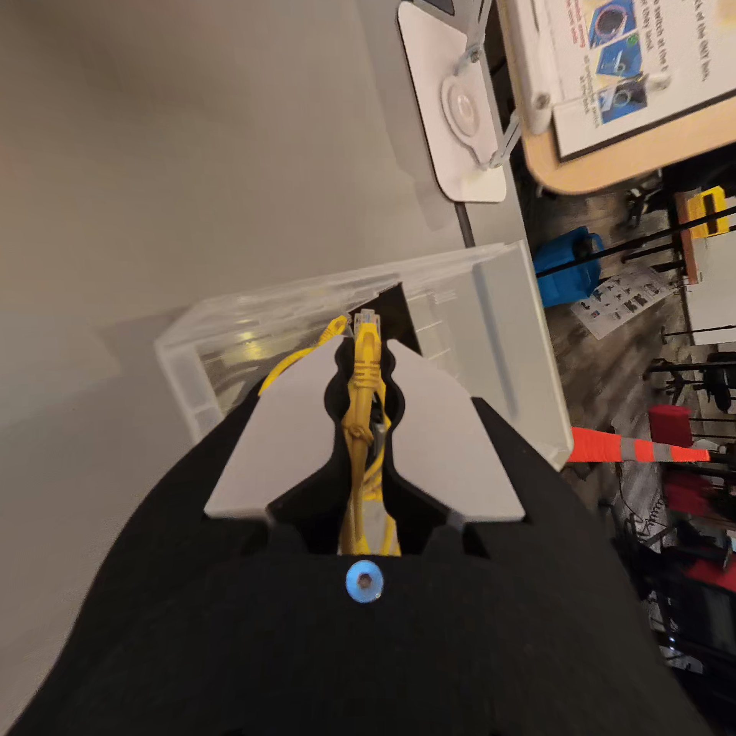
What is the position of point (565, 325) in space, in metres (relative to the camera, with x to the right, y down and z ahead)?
(1.411, -0.303, 2.209)

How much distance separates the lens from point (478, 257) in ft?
0.824

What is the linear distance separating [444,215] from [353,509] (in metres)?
0.372

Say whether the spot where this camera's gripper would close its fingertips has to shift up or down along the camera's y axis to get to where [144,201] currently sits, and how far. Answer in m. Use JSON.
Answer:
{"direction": "up", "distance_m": 0.095}

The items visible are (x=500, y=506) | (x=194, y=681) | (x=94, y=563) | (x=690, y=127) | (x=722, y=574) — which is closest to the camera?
(x=194, y=681)

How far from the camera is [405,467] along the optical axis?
0.238 ft

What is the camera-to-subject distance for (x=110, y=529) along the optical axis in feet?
0.573

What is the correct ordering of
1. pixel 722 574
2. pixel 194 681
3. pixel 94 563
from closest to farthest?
pixel 194 681 → pixel 94 563 → pixel 722 574

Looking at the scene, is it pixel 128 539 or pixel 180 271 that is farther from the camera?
pixel 180 271

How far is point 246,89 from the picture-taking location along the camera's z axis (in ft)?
0.793

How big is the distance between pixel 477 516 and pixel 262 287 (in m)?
0.224

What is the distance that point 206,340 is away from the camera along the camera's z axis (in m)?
0.212

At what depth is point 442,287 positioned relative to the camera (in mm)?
367

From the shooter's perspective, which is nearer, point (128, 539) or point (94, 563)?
point (128, 539)

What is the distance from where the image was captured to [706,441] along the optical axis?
11.835 ft

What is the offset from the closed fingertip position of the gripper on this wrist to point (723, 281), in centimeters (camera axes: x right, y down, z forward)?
(500.4, -120.6, 420.3)

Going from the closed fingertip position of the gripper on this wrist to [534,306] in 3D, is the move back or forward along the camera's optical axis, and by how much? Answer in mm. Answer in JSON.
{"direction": "forward", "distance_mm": 147}

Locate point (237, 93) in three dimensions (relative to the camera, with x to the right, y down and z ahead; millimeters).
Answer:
(-100, -211, 237)

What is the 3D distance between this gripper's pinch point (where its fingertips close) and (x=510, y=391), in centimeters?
24.9

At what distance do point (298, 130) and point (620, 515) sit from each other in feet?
11.388

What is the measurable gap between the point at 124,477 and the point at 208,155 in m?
0.222

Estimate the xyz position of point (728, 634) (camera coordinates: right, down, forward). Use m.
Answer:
(1.895, 1.402, 1.623)

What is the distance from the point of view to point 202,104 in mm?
221

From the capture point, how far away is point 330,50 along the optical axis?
293 mm

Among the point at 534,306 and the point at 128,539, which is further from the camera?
the point at 534,306

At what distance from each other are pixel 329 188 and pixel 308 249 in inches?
2.64

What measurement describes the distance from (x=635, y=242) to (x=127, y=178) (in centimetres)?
182.0
